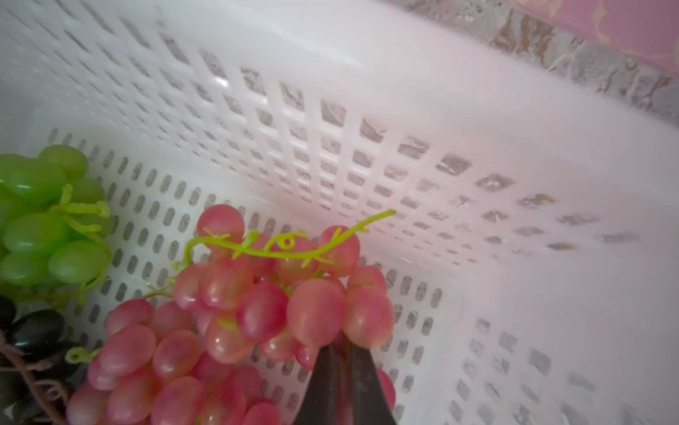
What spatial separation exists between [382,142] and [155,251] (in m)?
0.15

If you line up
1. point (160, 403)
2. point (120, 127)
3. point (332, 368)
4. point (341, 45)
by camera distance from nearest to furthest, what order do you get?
1. point (341, 45)
2. point (332, 368)
3. point (160, 403)
4. point (120, 127)

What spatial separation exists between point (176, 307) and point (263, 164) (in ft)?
0.27

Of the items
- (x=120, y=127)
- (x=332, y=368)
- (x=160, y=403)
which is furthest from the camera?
(x=120, y=127)

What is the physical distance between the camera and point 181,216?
13.9 cm

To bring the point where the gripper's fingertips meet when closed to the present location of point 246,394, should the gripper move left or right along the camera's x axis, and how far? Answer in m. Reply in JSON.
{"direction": "left", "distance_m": 0.047}

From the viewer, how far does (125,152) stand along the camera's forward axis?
0.14 metres

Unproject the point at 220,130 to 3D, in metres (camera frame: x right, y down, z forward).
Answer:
(-0.045, -0.028, 0.090)

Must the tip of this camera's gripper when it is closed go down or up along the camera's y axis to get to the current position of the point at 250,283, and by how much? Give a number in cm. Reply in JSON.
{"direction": "up", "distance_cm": 2.2}

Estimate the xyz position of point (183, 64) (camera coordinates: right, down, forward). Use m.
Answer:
(-0.042, -0.036, 0.063)

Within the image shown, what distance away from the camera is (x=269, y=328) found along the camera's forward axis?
8.5cm

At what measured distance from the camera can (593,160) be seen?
0.144ft

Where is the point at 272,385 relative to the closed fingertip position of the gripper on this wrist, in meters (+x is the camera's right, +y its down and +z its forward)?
(-0.039, 0.043, 0.040)

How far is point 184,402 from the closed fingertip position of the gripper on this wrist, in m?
0.07

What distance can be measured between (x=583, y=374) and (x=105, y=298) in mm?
224

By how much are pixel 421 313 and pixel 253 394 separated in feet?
0.32

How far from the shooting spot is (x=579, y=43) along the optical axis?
153mm

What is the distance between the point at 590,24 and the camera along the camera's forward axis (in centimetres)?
16.1

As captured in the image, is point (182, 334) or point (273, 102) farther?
point (182, 334)

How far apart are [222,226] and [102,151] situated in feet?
0.35

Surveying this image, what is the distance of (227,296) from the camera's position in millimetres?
90

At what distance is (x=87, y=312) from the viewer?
0.14m

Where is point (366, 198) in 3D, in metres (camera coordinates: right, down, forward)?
(0.011, -0.004, 0.094)

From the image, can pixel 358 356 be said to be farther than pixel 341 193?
No

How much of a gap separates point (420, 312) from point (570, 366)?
0.06 m

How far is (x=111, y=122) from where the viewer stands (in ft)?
0.44
